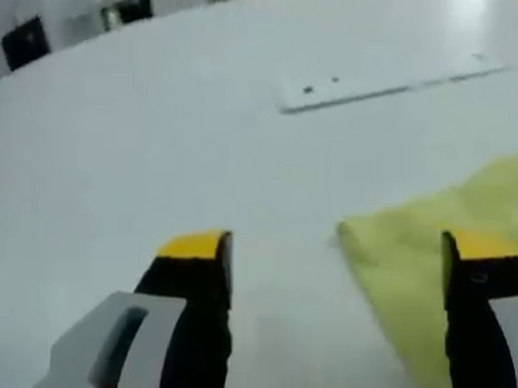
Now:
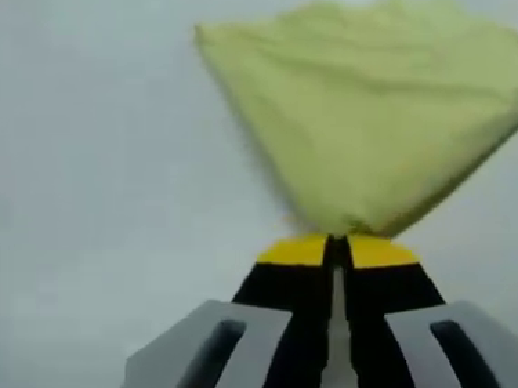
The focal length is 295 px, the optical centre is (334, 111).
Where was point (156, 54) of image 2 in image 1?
[276, 266]
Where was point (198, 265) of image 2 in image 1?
out of view
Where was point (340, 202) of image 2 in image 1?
out of view
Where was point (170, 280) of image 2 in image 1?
out of view
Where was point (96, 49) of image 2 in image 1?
[177, 221]
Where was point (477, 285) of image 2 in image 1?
out of view
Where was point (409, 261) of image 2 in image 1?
on the gripper
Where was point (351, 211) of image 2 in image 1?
out of view
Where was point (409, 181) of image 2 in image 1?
out of view
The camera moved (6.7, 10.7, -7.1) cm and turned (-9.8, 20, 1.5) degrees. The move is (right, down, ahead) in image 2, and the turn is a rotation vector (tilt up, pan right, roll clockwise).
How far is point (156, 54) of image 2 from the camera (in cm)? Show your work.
In image 1: (276, 266)
Lens distortion: too large to triangulate
Depth by eye ≈ 20.3 cm
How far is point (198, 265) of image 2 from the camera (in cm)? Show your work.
In image 1: out of view, so can't triangulate
Depth by eye ≈ 10.2 cm
